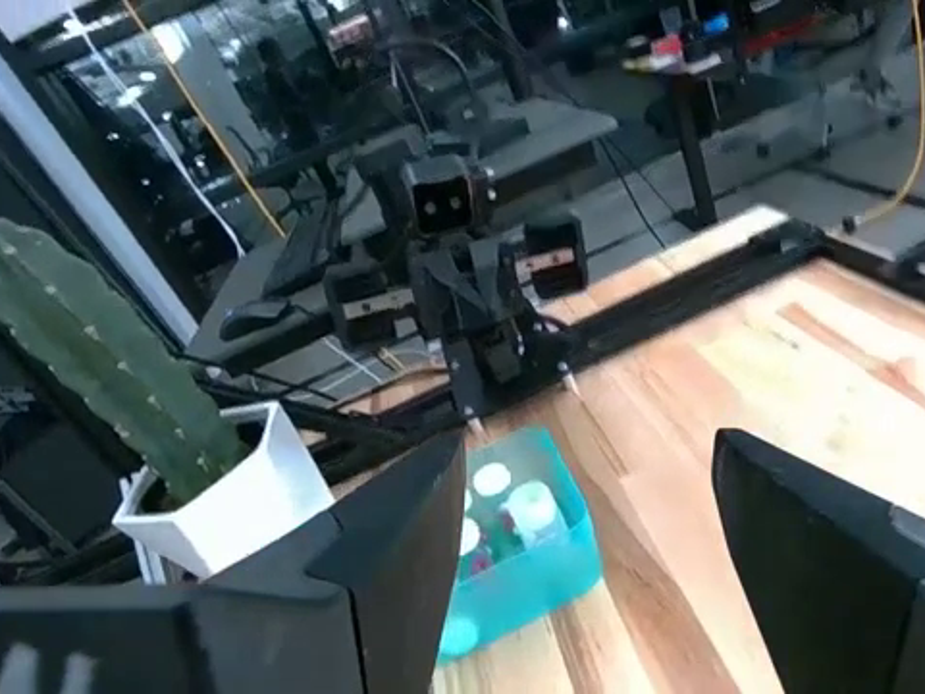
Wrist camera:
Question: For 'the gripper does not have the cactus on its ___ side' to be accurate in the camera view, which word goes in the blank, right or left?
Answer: right

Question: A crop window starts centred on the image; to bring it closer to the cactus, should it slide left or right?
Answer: left

